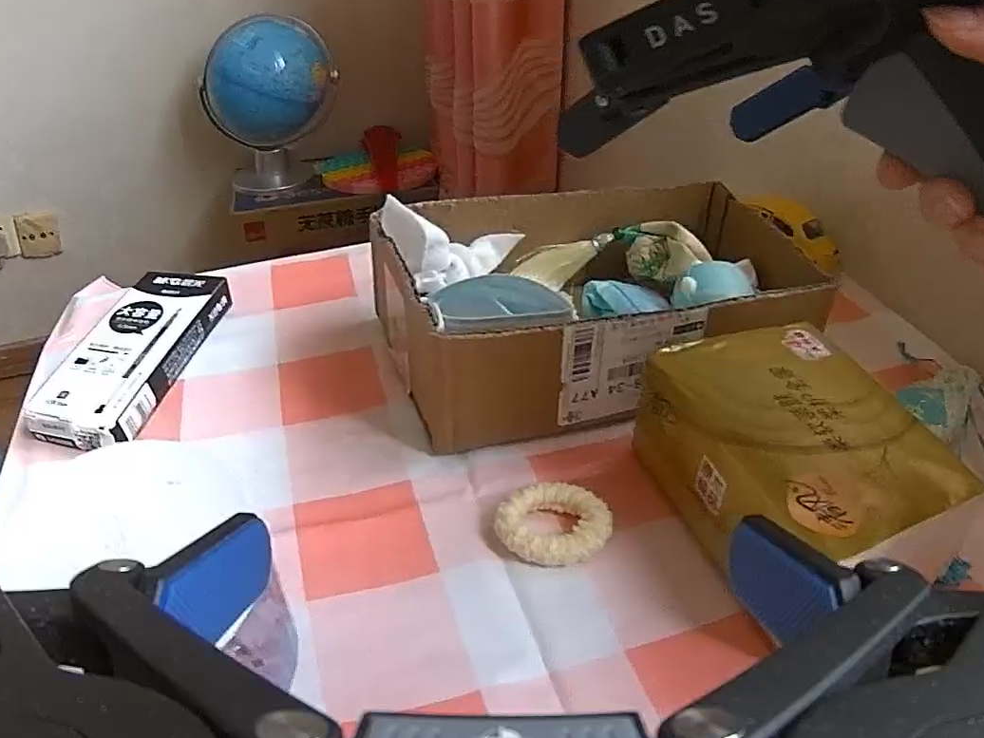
> how far between the globe near column 268, row 77 and the cream scrunchie near column 584, row 539
Answer in metres. Roughly is fine. Format: JSON
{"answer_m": 0.92}
> Is the cream scrunchie near column 584, row 539's width under 0.1 metres? Format: JSON
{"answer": true}
